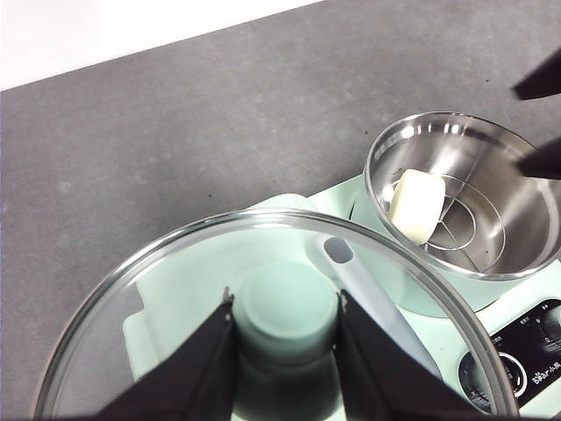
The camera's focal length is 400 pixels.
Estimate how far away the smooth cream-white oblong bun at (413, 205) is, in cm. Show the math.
Real size ≈ 4.1 cm
Edges: (392, 200), (441, 213)
Size in pixels = √((441 - 392)² + (213 - 200)²) = 51 px
Depth = focal length · real size / size in pixels = 400 · 4.1 / 51 = 32.2 cm
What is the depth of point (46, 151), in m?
0.48
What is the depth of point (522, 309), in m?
0.35
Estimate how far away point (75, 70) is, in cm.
56.6
